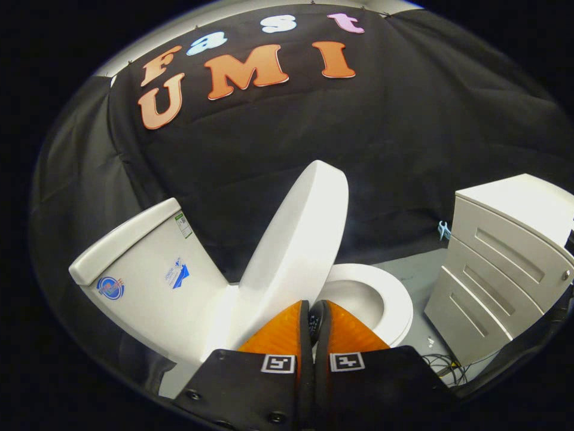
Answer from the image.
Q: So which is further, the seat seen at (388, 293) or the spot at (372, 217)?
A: spot at (372, 217)
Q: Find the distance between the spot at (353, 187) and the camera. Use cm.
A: 100
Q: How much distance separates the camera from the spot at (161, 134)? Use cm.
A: 88
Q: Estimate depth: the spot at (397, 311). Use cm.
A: 30
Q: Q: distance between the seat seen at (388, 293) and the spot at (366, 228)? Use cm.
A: 80
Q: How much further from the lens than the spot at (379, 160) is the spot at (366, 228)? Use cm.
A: 18
